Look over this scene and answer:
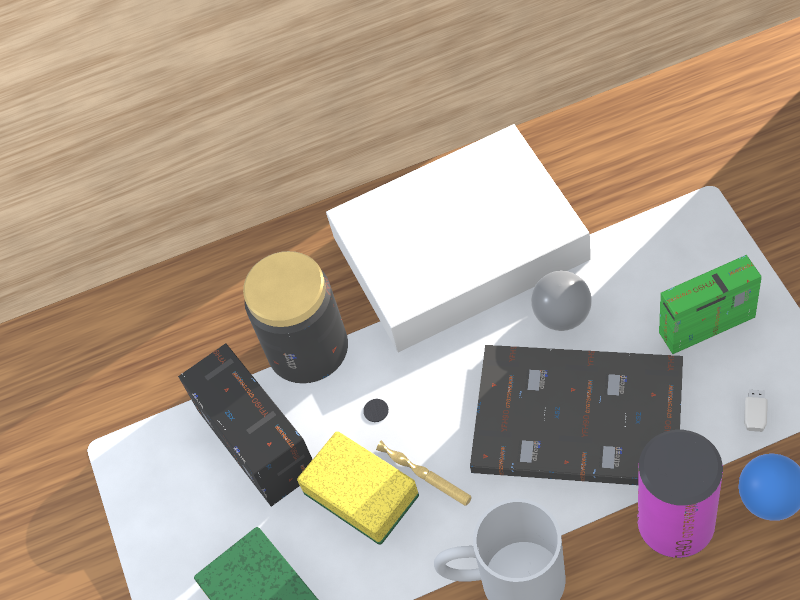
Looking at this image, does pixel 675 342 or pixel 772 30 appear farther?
pixel 772 30

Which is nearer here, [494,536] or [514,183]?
[494,536]

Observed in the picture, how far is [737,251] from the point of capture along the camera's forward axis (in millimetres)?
1344

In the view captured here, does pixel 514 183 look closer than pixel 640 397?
No

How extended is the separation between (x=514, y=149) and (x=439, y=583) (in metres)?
0.441

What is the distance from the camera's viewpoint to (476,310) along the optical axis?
134.0cm

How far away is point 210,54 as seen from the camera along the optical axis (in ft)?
4.719

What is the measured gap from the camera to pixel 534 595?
113.6 centimetres

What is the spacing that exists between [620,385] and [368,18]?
0.491 meters

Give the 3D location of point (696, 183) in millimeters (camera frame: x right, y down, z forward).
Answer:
(297, -117, 1392)

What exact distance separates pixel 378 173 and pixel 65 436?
543 mm

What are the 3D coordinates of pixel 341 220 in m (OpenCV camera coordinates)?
(-0.058, -0.078, 1.368)

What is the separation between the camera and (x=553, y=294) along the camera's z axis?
1.283 metres

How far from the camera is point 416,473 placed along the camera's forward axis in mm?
1259

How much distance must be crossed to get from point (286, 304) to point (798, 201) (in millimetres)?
519

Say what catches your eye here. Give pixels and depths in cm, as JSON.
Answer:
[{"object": "can", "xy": [678, 492], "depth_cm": 109.4}, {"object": "book", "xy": [572, 412], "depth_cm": 126.2}]

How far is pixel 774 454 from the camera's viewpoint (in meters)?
1.181

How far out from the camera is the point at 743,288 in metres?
1.246
